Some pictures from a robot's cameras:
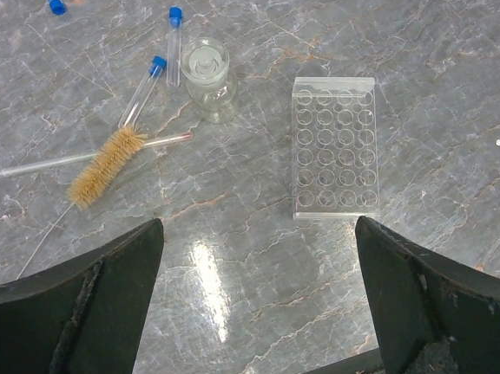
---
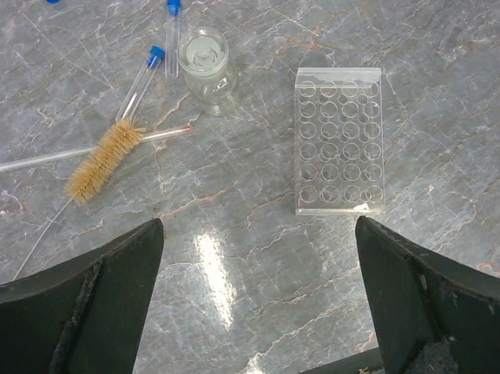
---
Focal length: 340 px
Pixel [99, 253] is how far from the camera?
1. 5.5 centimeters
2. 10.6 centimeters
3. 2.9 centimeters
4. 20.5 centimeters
2. 10.6 centimeters
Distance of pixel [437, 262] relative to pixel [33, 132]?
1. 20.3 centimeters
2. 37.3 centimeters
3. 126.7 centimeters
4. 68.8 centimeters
2. 37.3 centimeters
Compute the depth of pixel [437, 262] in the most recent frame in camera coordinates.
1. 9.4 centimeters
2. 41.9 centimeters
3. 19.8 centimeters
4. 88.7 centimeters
1. 9.4 centimeters
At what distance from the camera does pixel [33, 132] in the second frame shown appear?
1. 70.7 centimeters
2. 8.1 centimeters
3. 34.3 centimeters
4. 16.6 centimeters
3. 34.3 centimeters
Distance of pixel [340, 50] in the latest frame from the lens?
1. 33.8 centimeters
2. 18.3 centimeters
1. 33.8 centimeters
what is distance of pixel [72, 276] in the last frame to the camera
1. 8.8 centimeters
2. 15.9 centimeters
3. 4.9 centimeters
1. 8.8 centimeters
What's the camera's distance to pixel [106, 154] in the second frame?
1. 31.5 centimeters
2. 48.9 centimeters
1. 31.5 centimeters
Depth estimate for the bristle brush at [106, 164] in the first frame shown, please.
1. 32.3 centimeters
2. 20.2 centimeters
1. 32.3 centimeters
